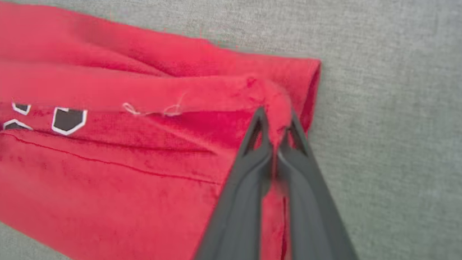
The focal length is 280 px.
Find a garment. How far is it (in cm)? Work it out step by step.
Location: (81, 125)
Opposite edges: (69, 256), (117, 23)
Size in pixels = √((117 - 69)² + (256 - 23)²) = 238 px
True size ≈ 15.9 cm
Depth = focal length · true size / size in pixels = 280 · 15.9 / 238 = 18.7 cm
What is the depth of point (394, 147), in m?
0.132
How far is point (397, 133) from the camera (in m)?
0.133
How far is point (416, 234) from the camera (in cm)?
12.5
